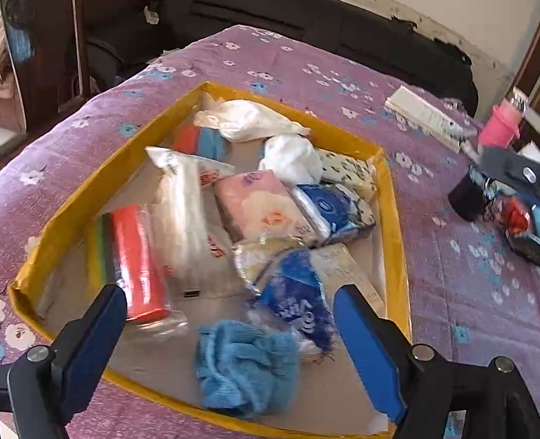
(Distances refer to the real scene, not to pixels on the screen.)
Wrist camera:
Prompt: If I drew a straight line from the spot at column 351, row 24 to the spot at column 6, row 425, how long would it be? A rough figure will do. Spell it out.
Response: One hundred seventy-eight centimetres.

Prompt: Next, the distance between the spot at column 86, row 329 and the spot at column 124, row 57. A rough figure will do. Spell it out.
Response: One hundred thirty-six centimetres.

Prompt: Is the spot at column 124, row 57 or is the spot at column 165, row 36 the farther one from the camera?
Response: The spot at column 165, row 36.

Prompt: Length of the straight line joining the spot at column 165, row 36 and the spot at column 178, row 327? A rough figure will do. Spell it out.
Response: One hundred sixty-three centimetres.

Prompt: The spot at column 86, row 329 or the spot at column 6, row 425, farther from camera?
Response: The spot at column 6, row 425.

Prompt: The spot at column 178, row 327 is how far from the camera? A rough figure will do. Spell it out.
Response: Sixteen centimetres.

